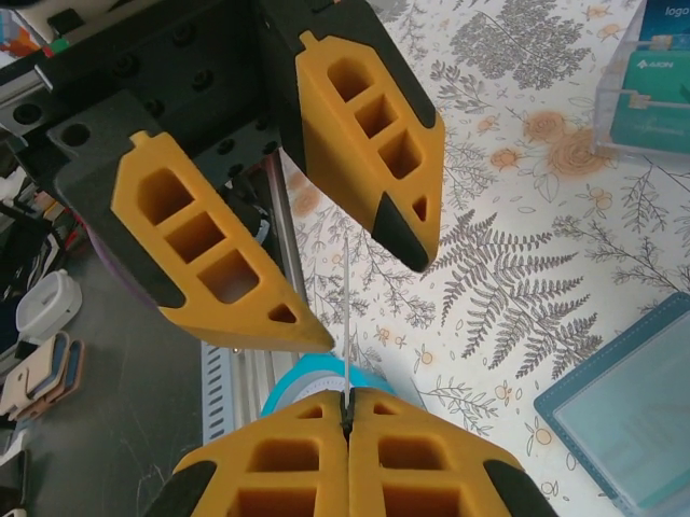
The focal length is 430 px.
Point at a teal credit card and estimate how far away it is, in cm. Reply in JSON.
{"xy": [658, 74], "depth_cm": 25.8}
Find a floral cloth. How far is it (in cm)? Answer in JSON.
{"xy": [566, 241], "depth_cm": 28.7}
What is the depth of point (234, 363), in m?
0.412
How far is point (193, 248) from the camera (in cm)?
10.2
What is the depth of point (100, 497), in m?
0.432
